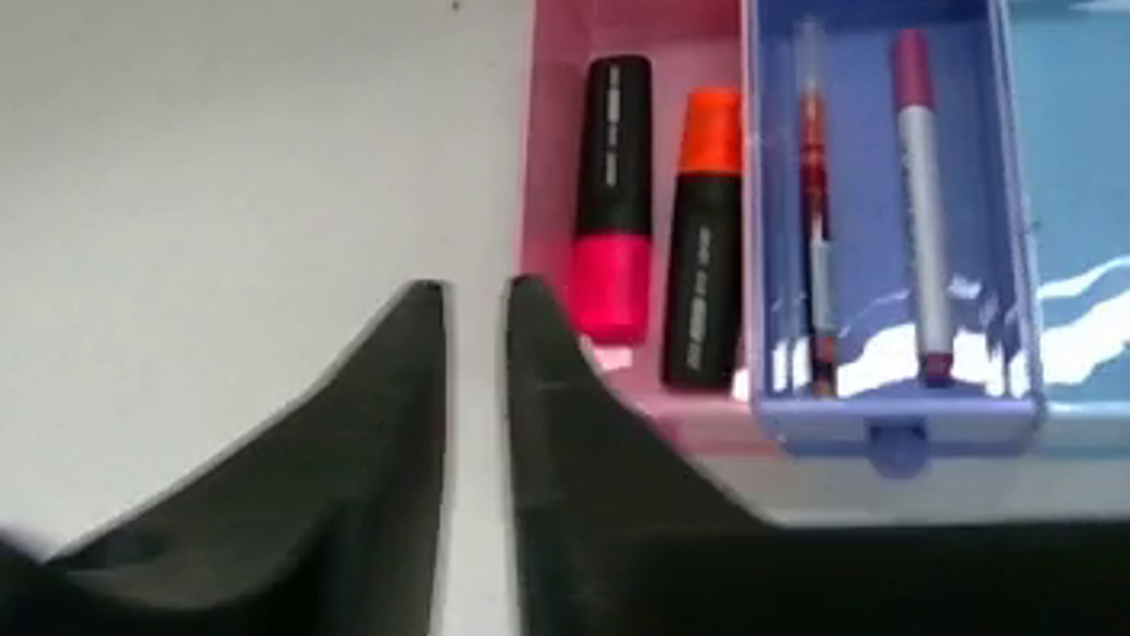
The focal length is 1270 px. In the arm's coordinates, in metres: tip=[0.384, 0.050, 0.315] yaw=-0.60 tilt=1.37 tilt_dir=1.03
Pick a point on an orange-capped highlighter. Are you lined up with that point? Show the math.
Orange-capped highlighter: at (704, 252)
Going straight down, the gripper lands at: (787, 620)
Gap right in the picture ≈ -0.012 m
Gap up in the picture ≈ 0.114 m
Picture right, in the arm's axes = (cos(yaw), sin(yaw)) = (cos(-0.60), sin(-0.60)) = (0.825, -0.565)
Picture up, in the arm's axes = (-sin(yaw), cos(yaw)) = (0.565, 0.825)
Move = gap right * picture right + gap up * picture up = -0.012 * (0.825, -0.565) + 0.114 * (0.565, 0.825) = (0.055, 0.101) m
New position = tip + move = (0.384, 0.050) + (0.055, 0.101) = (0.439, 0.151) m
Length of the move = sqrt(0.055^2 + 0.101^2) = 0.115 m
Lined up (within 0.02 m)? 0.115 >= 0.02, so no
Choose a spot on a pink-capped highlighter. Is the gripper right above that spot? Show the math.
Pink-capped highlighter: at (913, 53)
Going straight down, the gripper lands at: (787, 620)
Gap right in the picture ≈ 0.065 m
Gap up in the picture ≈ 0.180 m
Picture right, in the arm's axes = (cos(yaw), sin(yaw)) = (cos(-0.60), sin(-0.60)) = (0.825, -0.565)
Picture up, in the arm's axes = (-sin(yaw), cos(yaw)) = (0.565, 0.825)
Move = gap right * picture right + gap up * picture up = 0.065 * (0.825, -0.565) + 0.180 * (0.565, 0.825) = (0.155, 0.112) m
New position = tip + move = (0.384, 0.050) + (0.155, 0.112) = (0.539, 0.162) m
Length of the move = sqrt(0.155^2 + 0.112^2) = 0.191 m
Lined up (within 0.02 m)? 0.191 >= 0.02, so no
